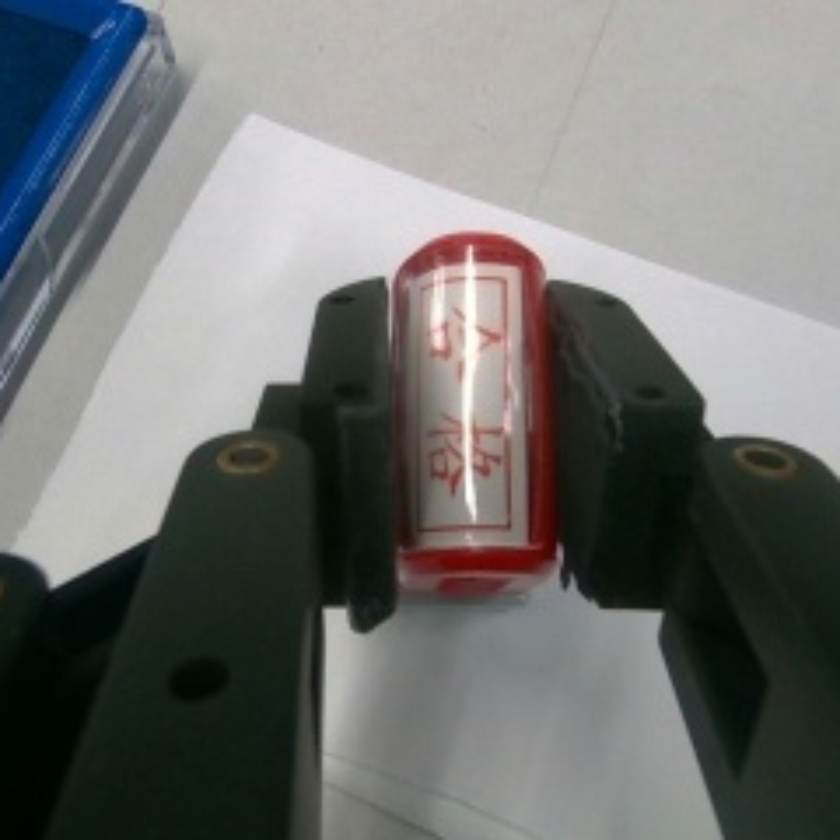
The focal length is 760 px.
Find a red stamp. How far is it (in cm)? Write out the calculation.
Pixel: (467, 428)
Opposite edges: (466, 232), (480, 593)
Apparent size = sqrt((480 - 466)^2 + (593 - 232)^2) = 361 px
Real size: about 5.1 cm
Distance = focal length * real size / apparent size = 760 * 5.1 / 361 = 10.7 cm
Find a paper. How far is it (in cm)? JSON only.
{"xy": [806, 400], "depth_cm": 14.4}
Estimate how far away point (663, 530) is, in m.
0.087
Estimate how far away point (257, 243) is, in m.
0.148
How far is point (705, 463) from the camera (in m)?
0.079
